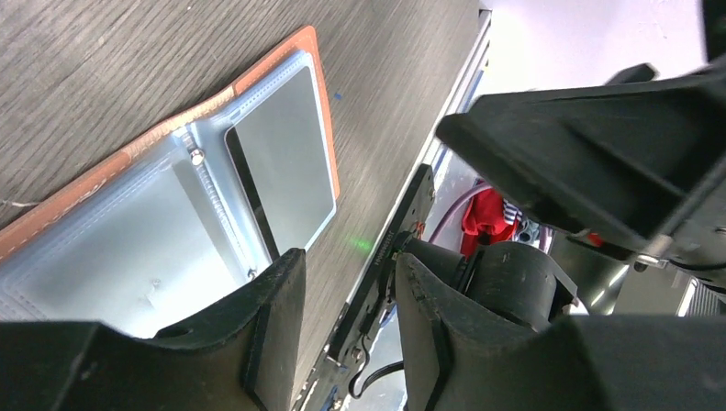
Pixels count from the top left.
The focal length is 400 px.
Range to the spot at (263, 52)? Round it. approx. 6 inches
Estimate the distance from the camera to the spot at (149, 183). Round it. approx. 4 inches
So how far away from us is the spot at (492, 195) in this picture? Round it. approx. 27 inches
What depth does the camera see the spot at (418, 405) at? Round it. approx. 4 inches
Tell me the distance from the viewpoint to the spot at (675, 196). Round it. approx. 6 inches
